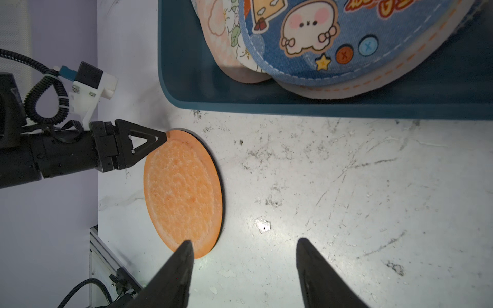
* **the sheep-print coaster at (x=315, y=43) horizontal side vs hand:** right
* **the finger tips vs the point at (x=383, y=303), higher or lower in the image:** higher
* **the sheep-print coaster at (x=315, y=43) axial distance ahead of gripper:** 4.7 inches
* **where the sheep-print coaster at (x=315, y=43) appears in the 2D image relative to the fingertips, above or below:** above
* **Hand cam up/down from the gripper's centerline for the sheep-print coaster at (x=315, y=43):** up
